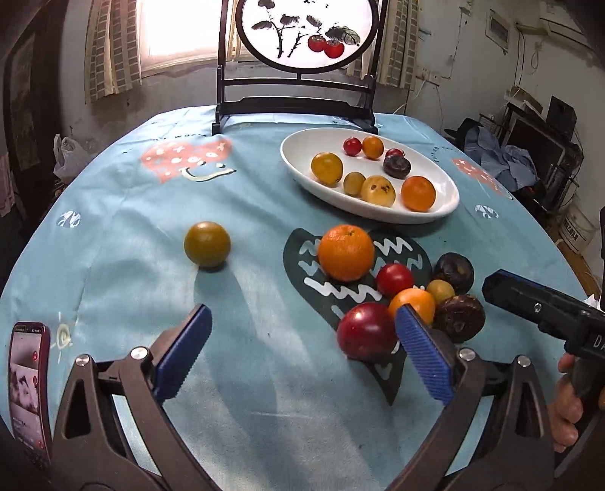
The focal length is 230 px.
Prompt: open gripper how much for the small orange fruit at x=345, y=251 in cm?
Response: 4.5

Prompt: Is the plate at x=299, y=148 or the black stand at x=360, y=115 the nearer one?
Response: plate

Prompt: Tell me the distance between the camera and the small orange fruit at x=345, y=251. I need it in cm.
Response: 17.0

